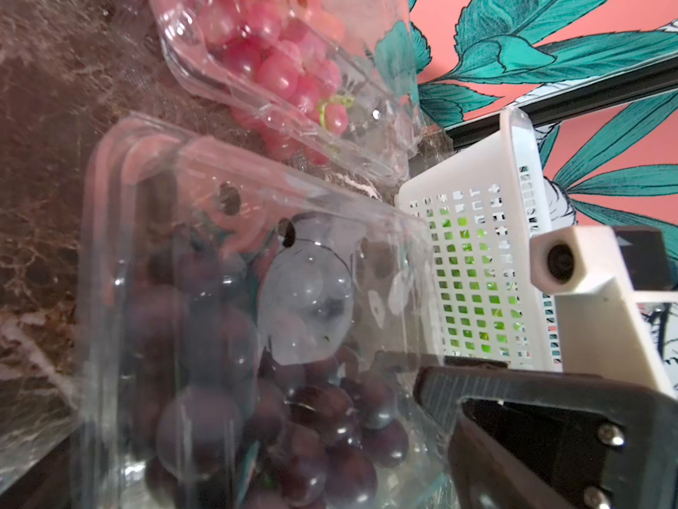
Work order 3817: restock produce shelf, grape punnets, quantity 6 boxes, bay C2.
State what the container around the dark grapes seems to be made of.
It seems to be made of clear plastic.

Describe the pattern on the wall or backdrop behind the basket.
Teal leaves on coral pink

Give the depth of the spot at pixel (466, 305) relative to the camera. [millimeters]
It's 333 millimetres away.

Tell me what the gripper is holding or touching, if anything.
The gripper's dark jaw is at the clear container of dark grapes, but it's not clear whether it is gripping it.

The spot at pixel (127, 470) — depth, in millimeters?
Around 88 millimetres.

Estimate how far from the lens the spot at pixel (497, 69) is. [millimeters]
Its depth is about 501 millimetres.

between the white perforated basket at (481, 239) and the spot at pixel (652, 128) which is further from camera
The more distant is the spot at pixel (652, 128).

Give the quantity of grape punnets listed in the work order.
6 boxes

